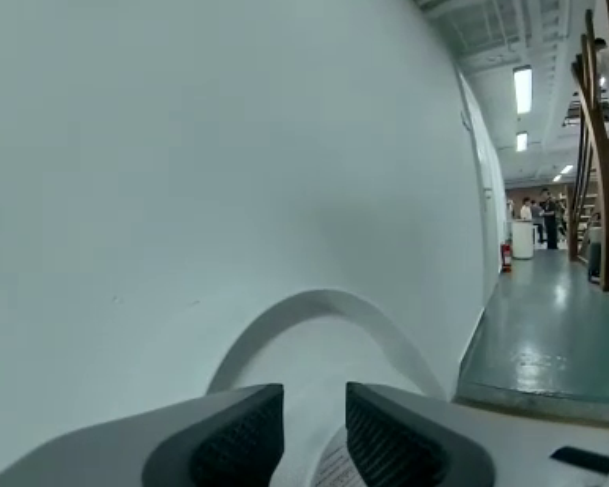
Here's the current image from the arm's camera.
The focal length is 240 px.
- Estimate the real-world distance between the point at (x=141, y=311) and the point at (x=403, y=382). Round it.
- Just about 33cm.
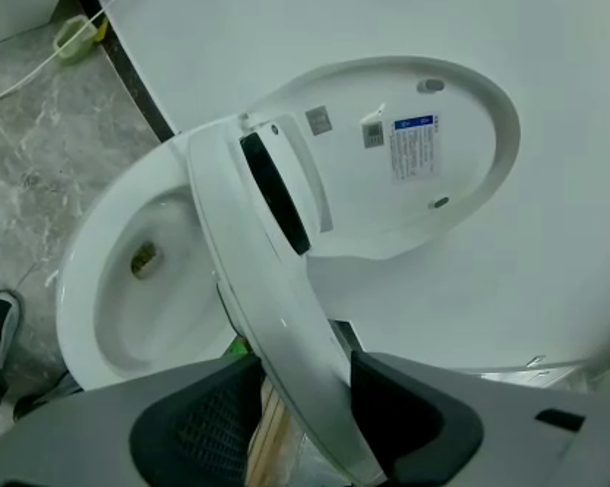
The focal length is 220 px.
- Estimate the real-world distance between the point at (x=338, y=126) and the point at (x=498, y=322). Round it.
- Just about 122cm.
